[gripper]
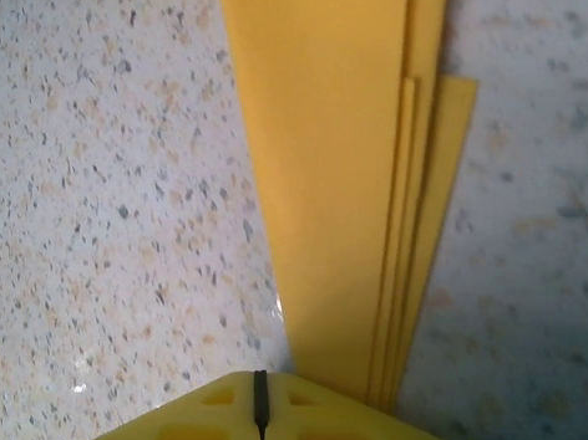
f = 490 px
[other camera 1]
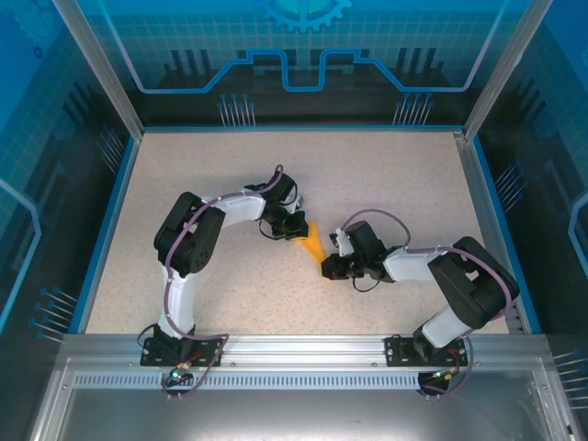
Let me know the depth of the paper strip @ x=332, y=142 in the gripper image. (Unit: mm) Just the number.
77
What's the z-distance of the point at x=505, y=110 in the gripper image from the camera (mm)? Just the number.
70
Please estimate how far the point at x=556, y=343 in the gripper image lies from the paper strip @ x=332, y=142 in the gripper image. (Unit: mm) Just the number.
42
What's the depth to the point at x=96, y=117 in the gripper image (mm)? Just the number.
128
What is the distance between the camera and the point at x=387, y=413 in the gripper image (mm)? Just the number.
82
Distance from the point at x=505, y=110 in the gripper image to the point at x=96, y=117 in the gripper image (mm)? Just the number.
102
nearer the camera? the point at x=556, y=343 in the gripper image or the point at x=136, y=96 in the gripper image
point at x=556, y=343 in the gripper image
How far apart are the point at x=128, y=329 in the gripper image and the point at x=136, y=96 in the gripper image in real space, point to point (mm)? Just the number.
59
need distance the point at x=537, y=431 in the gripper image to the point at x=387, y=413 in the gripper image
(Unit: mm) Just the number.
22
